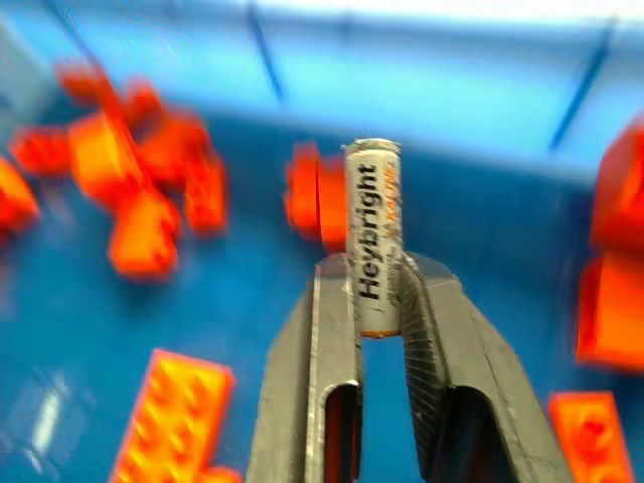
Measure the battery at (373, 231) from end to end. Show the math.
Real span ≈ 5.2 cm
Opposite edges: (371, 138), (377, 337)
Span in the image = √((377 − 371)² + (337 − 138)²) = 199 px
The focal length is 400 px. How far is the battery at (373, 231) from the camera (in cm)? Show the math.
Distance from the camera = focal length × real span / span in the image = 400 × 5.2 / 199 = 10.5 cm
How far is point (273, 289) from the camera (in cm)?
18.1
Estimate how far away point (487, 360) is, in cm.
6.1
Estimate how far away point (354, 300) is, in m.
0.076
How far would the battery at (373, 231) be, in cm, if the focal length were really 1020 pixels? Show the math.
Distance from the camera = focal length × real span / span in the image = 1020 × 5.2 / 199 = 26.7 cm
